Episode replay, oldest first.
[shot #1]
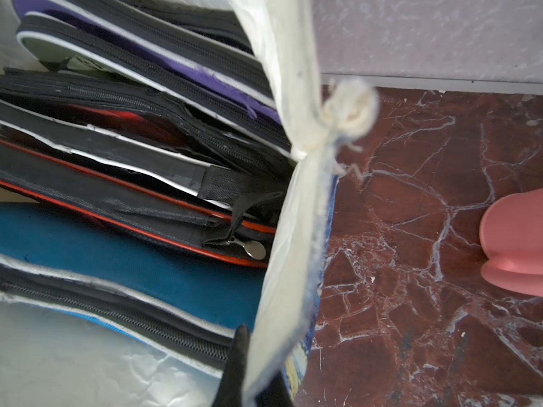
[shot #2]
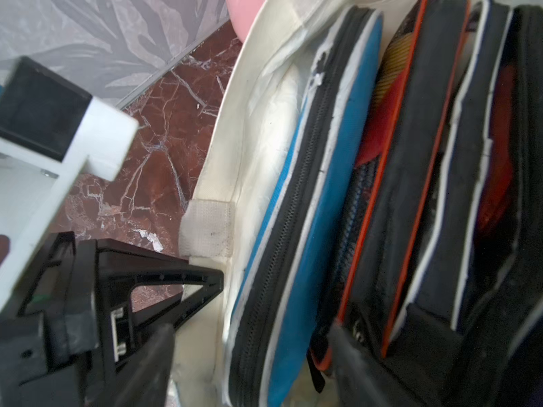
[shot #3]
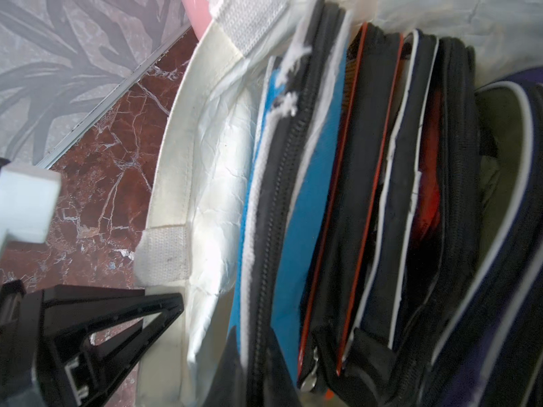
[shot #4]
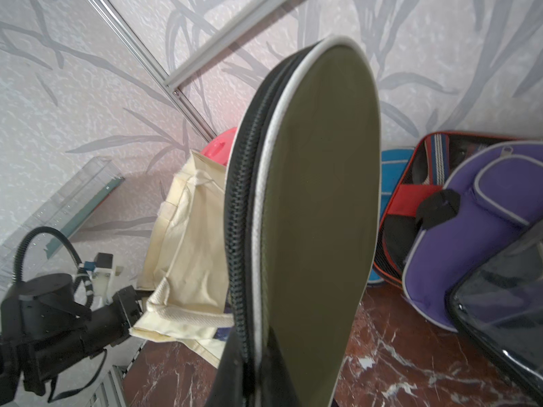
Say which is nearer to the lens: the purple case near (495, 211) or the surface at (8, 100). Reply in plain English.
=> Closer: the purple case near (495, 211)
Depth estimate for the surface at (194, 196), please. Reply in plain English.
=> Depth: 12.3 inches.
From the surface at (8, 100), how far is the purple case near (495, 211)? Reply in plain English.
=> That's roughly 36.4 inches.
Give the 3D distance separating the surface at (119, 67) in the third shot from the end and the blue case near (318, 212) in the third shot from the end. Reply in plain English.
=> That's roughly 19.1 inches.
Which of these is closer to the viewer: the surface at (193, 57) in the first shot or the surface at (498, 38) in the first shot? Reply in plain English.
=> The surface at (193, 57) in the first shot is closer.
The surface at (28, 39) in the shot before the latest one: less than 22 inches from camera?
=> yes
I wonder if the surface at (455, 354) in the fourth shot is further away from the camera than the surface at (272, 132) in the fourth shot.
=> yes
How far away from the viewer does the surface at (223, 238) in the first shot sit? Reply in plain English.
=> Somewhere near 5.4 inches.
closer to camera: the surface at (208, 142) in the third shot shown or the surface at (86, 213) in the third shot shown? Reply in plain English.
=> The surface at (208, 142) in the third shot shown is the nearer one.
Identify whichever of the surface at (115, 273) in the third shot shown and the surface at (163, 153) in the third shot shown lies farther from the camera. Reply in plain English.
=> The surface at (115, 273) in the third shot shown is the farther one.
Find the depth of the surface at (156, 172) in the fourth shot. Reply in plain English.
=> Looks like 27.7 inches.
